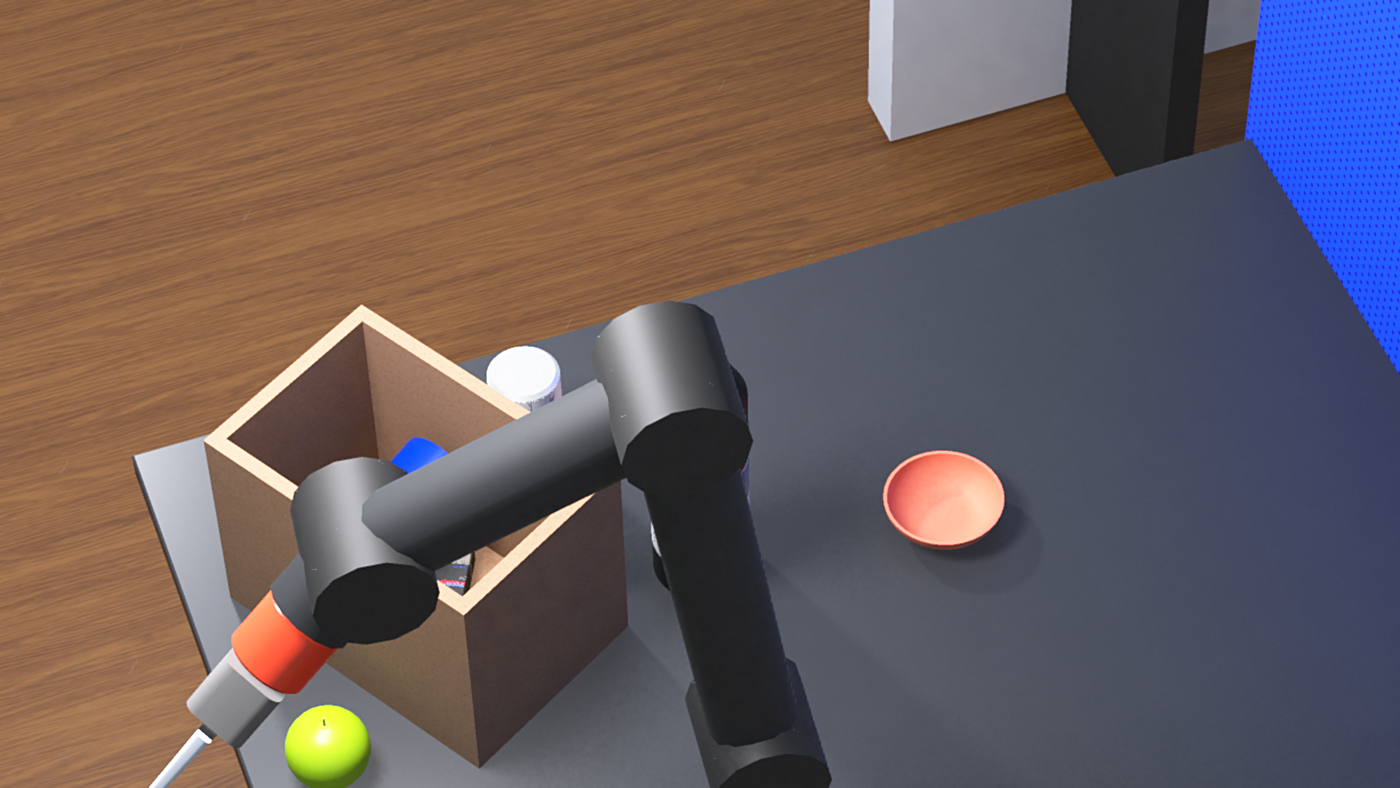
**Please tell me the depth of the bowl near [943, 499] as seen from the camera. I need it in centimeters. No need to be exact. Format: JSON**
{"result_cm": 379}

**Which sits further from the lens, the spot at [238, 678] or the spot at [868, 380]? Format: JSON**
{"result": "spot at [868, 380]"}

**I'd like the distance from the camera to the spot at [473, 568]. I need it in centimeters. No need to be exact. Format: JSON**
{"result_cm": 375}

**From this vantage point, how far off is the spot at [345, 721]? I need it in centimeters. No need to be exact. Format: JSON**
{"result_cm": 357}

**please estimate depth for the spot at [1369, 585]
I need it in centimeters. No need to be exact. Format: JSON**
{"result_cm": 372}

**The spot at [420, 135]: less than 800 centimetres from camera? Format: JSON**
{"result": true}

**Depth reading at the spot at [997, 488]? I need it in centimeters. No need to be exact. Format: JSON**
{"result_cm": 377}

